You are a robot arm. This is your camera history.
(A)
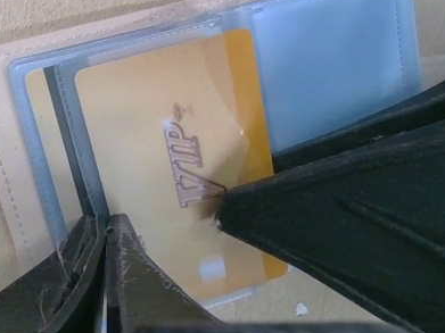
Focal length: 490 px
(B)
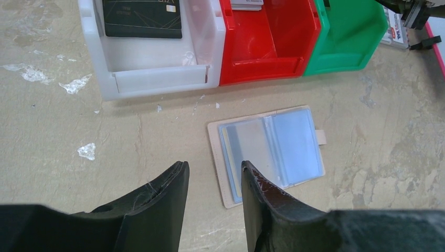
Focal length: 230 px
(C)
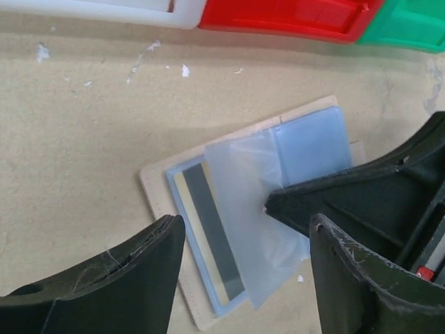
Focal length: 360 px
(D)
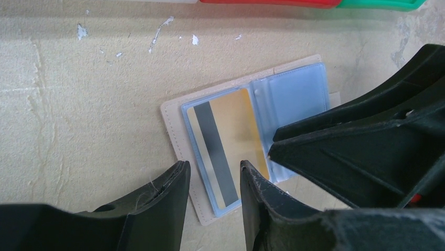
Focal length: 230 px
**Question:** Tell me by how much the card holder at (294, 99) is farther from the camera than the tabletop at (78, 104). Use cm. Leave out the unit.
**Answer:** 6.3

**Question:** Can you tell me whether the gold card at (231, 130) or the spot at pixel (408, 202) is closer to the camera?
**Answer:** spot at pixel (408, 202)

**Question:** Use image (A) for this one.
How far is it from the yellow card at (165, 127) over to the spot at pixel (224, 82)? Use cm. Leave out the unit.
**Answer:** 2.4

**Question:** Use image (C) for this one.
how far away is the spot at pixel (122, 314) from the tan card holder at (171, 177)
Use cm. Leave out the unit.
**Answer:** 12.3

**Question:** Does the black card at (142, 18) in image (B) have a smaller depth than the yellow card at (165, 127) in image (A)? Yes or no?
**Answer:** No.

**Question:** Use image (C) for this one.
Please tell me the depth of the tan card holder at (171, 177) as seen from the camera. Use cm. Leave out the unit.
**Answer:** 20.6

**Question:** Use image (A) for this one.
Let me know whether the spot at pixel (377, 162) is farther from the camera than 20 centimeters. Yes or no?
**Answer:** No.

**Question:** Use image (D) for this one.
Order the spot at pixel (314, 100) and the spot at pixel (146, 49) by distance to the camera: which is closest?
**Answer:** spot at pixel (146, 49)

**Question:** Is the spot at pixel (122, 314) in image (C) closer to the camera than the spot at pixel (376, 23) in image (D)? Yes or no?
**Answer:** Yes.

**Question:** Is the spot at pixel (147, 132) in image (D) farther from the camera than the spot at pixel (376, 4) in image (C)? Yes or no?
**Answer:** No.

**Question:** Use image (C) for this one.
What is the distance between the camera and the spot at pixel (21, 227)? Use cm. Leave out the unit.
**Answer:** 17.2

